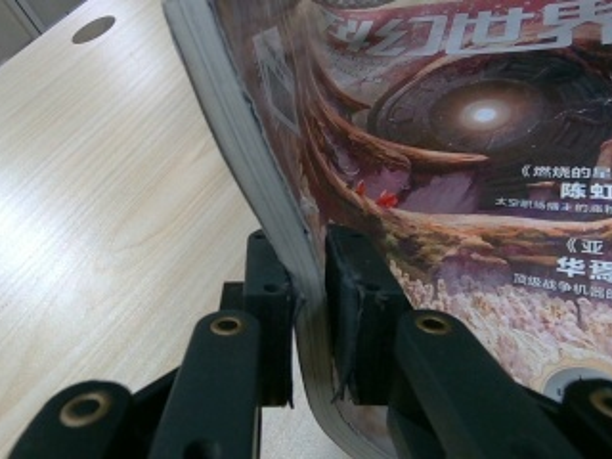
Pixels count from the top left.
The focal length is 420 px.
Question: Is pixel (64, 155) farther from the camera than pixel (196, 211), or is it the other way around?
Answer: pixel (64, 155)

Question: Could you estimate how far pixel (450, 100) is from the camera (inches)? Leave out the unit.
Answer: 8.3

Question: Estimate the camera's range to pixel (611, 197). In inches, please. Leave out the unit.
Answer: 6.1

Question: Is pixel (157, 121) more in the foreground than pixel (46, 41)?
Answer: yes

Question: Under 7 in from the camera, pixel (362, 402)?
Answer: yes

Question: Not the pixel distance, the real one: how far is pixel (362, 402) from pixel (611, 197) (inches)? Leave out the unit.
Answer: 5.2

